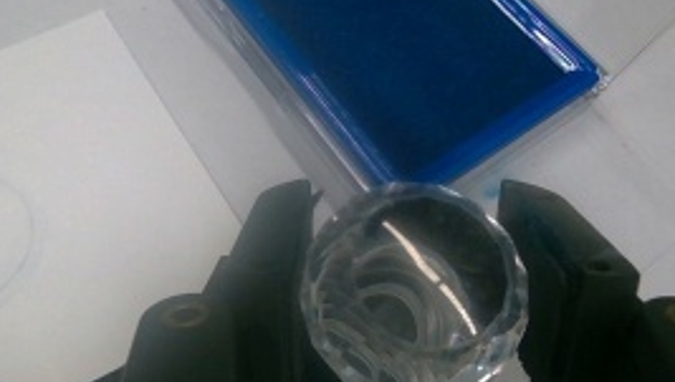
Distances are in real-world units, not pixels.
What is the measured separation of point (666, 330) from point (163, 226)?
0.123 metres

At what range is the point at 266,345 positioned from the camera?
0.257ft

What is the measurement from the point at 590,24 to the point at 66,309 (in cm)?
19.5

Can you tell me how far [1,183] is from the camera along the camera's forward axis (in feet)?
0.501

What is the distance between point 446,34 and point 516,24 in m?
0.024

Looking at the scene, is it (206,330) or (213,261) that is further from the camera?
(213,261)

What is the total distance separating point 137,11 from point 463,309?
150 millimetres

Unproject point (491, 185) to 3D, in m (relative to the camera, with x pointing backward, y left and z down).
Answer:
(-0.165, -0.047, -0.001)

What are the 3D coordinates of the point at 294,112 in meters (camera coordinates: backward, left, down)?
(-0.164, 0.012, -0.023)

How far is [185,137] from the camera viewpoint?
16.4 centimetres

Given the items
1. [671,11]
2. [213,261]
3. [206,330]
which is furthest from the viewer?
[671,11]

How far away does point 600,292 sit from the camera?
0.243ft

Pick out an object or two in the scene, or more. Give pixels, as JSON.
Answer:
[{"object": "clear-knobbed stamp", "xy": [413, 292]}]

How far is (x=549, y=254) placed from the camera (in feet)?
0.272

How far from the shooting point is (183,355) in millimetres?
66

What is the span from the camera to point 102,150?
0.524 ft

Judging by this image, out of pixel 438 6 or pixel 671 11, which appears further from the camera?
pixel 671 11

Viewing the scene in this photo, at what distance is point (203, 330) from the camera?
70 millimetres
